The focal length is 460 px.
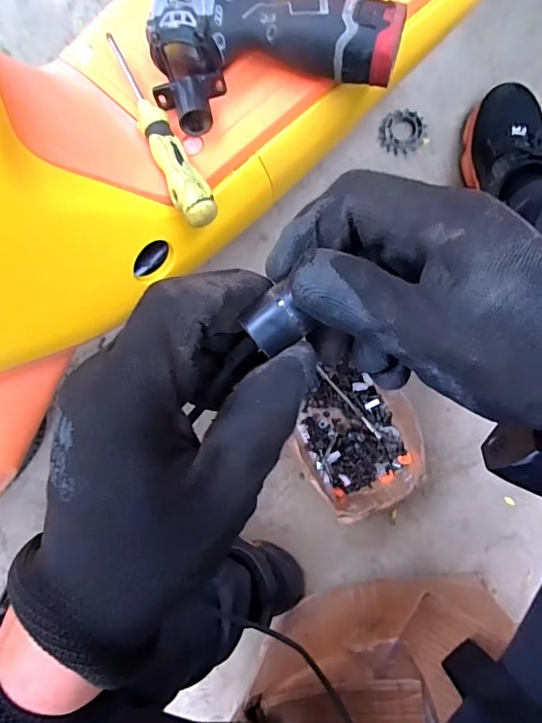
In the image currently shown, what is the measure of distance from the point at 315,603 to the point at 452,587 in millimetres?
171

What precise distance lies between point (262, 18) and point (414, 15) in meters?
0.160

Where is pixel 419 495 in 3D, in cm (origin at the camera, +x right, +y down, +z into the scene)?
(20.0, 18.1, 62.4)

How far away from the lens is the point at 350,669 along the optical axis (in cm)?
44.5

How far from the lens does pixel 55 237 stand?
54.9 cm

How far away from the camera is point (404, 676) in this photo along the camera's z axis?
1.414ft

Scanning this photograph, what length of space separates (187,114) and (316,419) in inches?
16.08

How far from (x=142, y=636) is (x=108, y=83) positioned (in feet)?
1.493

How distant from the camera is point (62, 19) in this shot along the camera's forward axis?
0.763 m

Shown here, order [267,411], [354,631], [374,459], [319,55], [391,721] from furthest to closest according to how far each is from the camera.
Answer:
[374,459] → [354,631] → [391,721] → [319,55] → [267,411]

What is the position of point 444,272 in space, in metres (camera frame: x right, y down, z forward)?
(0.058, -0.030, 0.156)

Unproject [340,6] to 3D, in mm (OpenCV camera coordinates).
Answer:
(51, -263, 344)

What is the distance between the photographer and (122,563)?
0.146m

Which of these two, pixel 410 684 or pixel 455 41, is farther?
pixel 455 41

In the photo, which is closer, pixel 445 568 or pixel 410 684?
pixel 410 684

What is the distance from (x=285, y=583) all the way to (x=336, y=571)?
0.077 m

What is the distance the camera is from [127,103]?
0.418 meters

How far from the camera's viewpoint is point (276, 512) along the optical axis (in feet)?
2.119

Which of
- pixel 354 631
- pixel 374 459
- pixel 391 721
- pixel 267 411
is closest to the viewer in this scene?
pixel 267 411

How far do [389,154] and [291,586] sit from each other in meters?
0.615

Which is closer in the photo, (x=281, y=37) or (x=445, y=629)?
(x=281, y=37)

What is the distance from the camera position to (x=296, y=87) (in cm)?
39.6

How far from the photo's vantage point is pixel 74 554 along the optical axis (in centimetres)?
14.8
